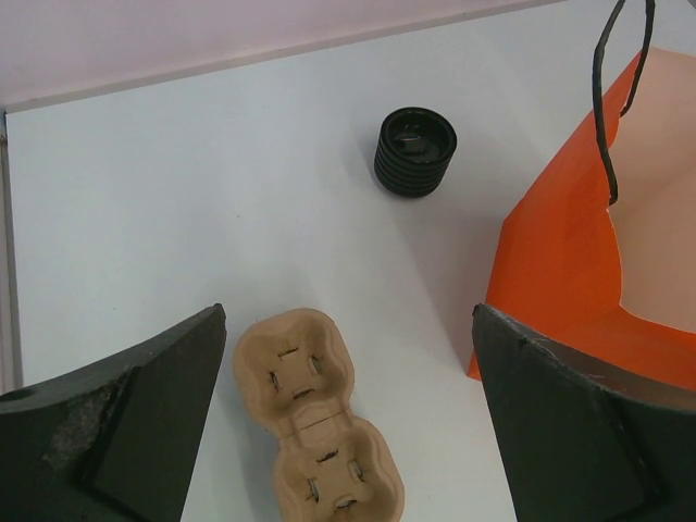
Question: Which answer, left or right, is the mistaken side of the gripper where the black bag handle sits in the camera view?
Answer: left

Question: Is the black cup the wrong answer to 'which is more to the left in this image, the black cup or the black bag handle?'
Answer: no

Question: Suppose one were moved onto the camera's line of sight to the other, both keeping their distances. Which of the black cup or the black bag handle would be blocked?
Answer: the black cup

